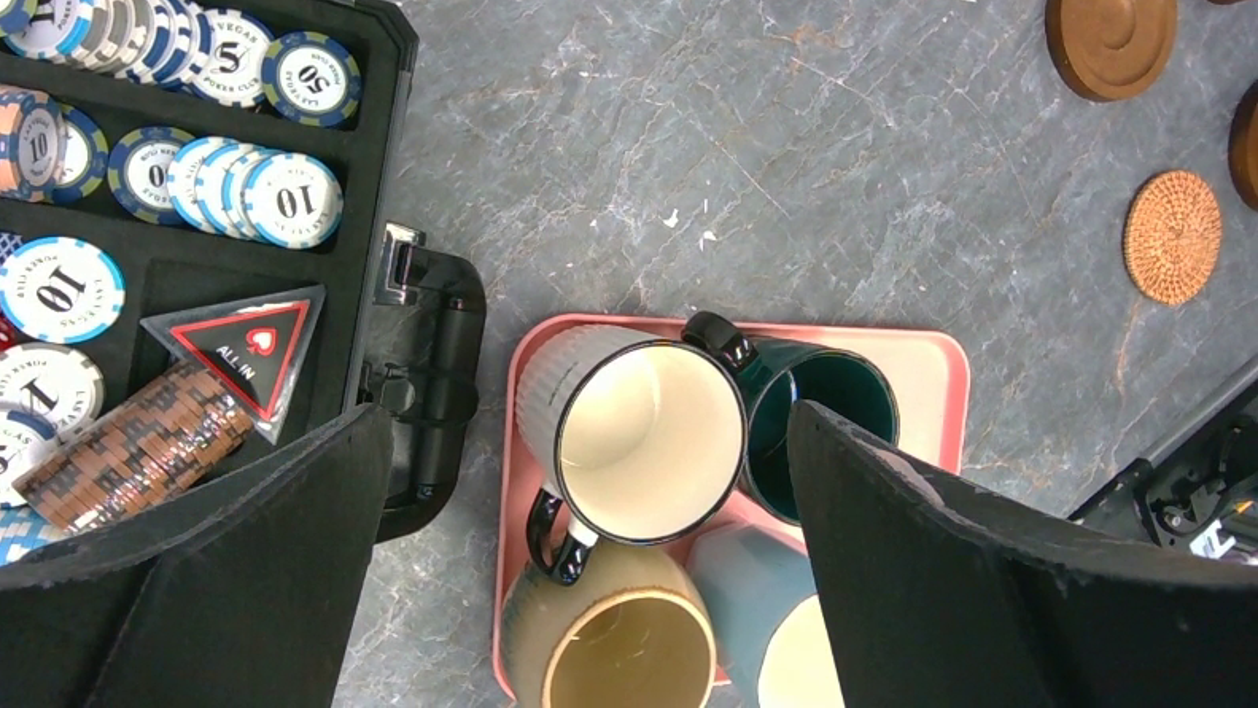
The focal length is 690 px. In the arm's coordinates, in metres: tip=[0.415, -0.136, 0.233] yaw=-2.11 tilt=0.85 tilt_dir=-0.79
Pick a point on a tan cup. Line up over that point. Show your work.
Tan cup: at (609, 637)
Spot straight below the gripper: (475, 341)
Error right in the image ≈ 0.068 m
Error up in the image ≈ -0.160 m
Image right, in the arm's axes = (cos(yaw), sin(yaw)) = (cos(-2.11), sin(-2.11)) = (-0.513, -0.858)
Image up, in the arm's axes = (-sin(yaw), cos(yaw)) = (0.858, -0.513)
Move = error right × image right + error up × image up = 0.068 × (-0.513, -0.858) + (-0.160) × (0.858, -0.513) = (-0.172, 0.024) m
Goal = tip + move = (0.415, -0.136) + (-0.172, 0.024) = (0.243, -0.112) m
Distance to move = √((-0.172)² + 0.024²) = 0.174 m
Lined up before the move (within 0.02 m)? 0.174 ≥ 0.02, so no
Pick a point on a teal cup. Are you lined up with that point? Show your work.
Teal cup: at (783, 369)
Spot straight below the gripper: (475, 341)
Error right in the image ≈ 0.135 m
Error up in the image ≈ -0.012 m
Image right, in the arm's axes = (cos(yaw), sin(yaw)) = (cos(-2.11), sin(-2.11)) = (-0.513, -0.858)
Image up, in the arm's axes = (-sin(yaw), cos(yaw)) = (0.858, -0.513)
Move = error right × image right + error up × image up = 0.135 × (-0.513, -0.858) + (-0.012) × (0.858, -0.513) = (-0.080, -0.110) m
Goal = tip + move = (0.415, -0.136) + (-0.080, -0.110) = (0.335, -0.246) m
Distance to move = √((-0.080)² + (-0.110)²) = 0.136 m
Lined up (within 0.02 m)? 0.136 ≥ 0.02, so no
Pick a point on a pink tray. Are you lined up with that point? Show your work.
Pink tray: at (918, 358)
Spot straight below the gripper: (475, 341)
Error right in the image ≈ 0.289 m
Error up in the image ≈ -0.022 m
Image right, in the arm's axes = (cos(yaw), sin(yaw)) = (cos(-2.11), sin(-2.11)) = (-0.513, -0.858)
Image up, in the arm's axes = (-sin(yaw), cos(yaw)) = (0.858, -0.513)
Move = error right × image right + error up × image up = 0.289 × (-0.513, -0.858) + (-0.022) × (0.858, -0.513) = (-0.167, -0.237) m
Goal = tip + move = (0.415, -0.136) + (-0.167, -0.237) = (0.248, -0.373) m
Distance to move = √((-0.167)² + (-0.237)²) = 0.290 m
Lined up (within 0.02 m)? 0.290 ≥ 0.02, so no
